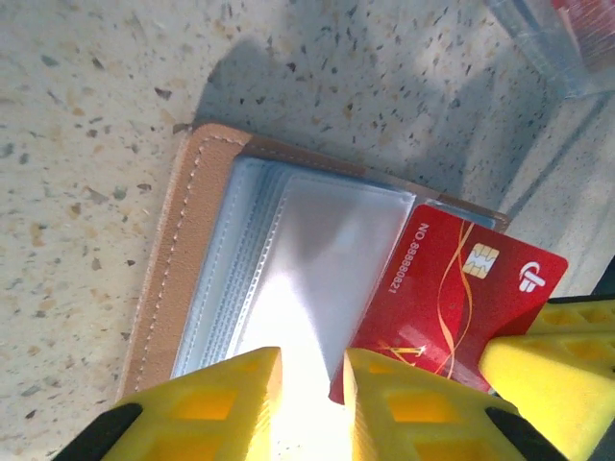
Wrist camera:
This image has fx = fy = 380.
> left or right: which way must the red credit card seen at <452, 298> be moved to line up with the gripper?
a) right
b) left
b
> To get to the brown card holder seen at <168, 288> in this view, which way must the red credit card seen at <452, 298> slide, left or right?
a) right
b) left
b
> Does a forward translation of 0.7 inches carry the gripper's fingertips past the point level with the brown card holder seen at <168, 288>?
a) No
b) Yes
b
